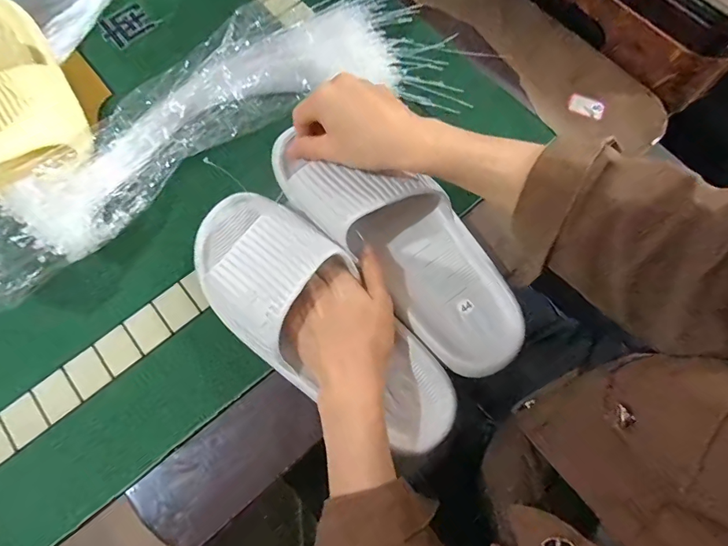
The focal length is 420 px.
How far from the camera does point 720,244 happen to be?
253mm

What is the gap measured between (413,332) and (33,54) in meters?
0.497

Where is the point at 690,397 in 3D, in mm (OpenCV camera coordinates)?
(187, 72, 243)

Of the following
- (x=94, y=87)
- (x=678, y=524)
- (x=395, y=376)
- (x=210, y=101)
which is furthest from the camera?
(x=94, y=87)

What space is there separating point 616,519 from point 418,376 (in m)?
0.158

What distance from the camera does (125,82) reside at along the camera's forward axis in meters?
0.481

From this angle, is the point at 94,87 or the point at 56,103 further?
the point at 94,87

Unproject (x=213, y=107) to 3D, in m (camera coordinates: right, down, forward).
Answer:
(-0.154, -0.170, 0.435)

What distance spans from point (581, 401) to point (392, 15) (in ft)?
1.403

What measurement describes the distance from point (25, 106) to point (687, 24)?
25.16 inches

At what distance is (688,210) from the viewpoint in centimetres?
25.7

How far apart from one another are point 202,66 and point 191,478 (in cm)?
38.8

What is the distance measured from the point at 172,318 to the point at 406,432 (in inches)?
9.22

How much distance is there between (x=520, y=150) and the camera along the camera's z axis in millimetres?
302

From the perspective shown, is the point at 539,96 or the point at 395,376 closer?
the point at 395,376

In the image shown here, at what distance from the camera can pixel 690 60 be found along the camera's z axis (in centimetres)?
42.1

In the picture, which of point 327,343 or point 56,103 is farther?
point 56,103

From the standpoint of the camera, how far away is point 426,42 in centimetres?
45.4

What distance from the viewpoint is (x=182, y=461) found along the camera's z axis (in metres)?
0.350

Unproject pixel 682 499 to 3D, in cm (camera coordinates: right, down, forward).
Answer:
(17.1, 12.2, 22.8)

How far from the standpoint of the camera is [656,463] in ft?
0.818

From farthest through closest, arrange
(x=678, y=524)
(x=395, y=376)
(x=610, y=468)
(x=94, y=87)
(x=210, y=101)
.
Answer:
(x=94, y=87) → (x=210, y=101) → (x=395, y=376) → (x=610, y=468) → (x=678, y=524)

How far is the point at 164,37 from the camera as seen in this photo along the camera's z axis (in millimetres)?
501
